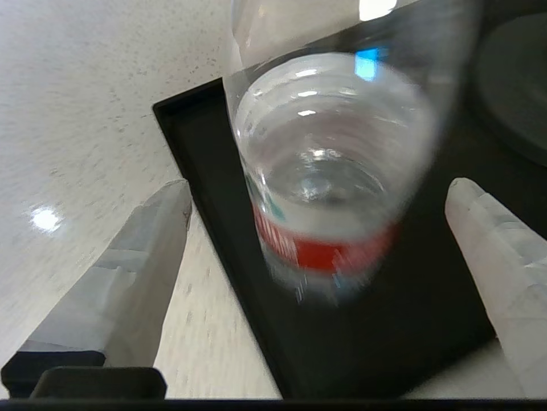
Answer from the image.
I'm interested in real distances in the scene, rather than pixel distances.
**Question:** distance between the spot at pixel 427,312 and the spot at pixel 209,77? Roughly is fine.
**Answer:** It's about 260 mm.

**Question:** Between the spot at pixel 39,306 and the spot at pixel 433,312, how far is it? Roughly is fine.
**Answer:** Best guess: 250 mm.

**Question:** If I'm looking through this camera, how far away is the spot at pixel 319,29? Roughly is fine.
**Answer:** Estimated at 353 mm.

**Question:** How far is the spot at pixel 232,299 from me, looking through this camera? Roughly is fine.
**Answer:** The depth is 235 mm.

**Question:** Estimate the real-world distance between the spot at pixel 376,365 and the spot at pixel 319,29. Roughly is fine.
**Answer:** Looks like 298 mm.

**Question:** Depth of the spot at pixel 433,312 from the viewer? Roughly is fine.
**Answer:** Roughly 216 mm.

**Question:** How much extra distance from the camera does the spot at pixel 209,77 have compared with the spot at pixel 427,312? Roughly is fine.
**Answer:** Close to 117 mm.

